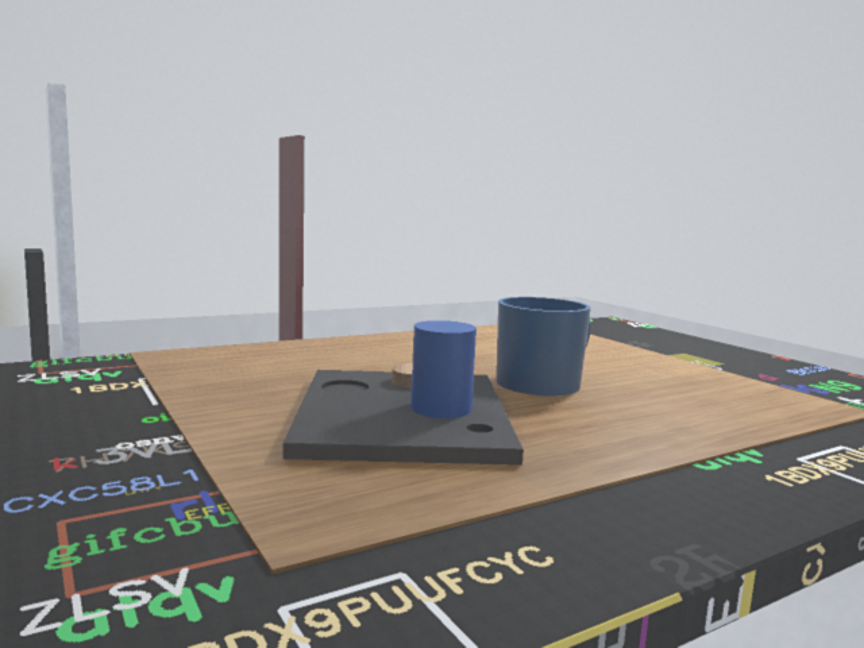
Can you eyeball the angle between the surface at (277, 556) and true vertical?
approx. 90°
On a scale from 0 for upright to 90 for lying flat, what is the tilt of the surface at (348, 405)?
approx. 90°
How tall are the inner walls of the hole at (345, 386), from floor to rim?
approx. 0.4 centimeters
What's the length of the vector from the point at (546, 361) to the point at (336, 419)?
approx. 19.7 centimeters
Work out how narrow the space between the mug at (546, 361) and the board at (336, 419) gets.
approx. 1.2 centimeters
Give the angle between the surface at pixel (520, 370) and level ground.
approx. 88°
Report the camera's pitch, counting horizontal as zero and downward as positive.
approx. 11°
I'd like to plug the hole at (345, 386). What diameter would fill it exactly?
approx. 3.8 centimeters
